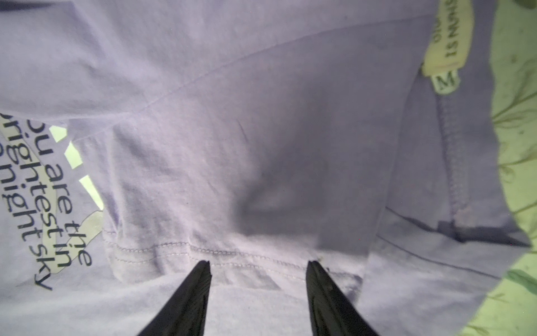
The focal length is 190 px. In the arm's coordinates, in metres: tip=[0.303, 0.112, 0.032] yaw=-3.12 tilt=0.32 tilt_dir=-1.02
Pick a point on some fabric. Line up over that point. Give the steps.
Fabric: at (252, 123)
Where the gripper would land: (263, 244)
Error right in the picture ≈ -0.006 m
Error up in the picture ≈ 0.068 m
Picture right, in the arm's axes = (cos(yaw), sin(yaw)) = (cos(-3.12), sin(-3.12)) = (-1.000, -0.022)
Picture up, in the arm's axes = (-sin(yaw), cos(yaw)) = (0.022, -1.000)
Move = error right * picture right + error up * picture up = -0.006 * (-1.000, -0.022) + 0.068 * (0.022, -1.000) = (0.007, -0.068) m
Target = tip + move = (0.303, 0.112) + (0.007, -0.068) = (0.310, 0.044) m
Distance to move = sqrt(0.007^2 + (-0.068)^2) = 0.068 m
Lined up before moving (within 0.02 m)? 0.068 >= 0.02, so no
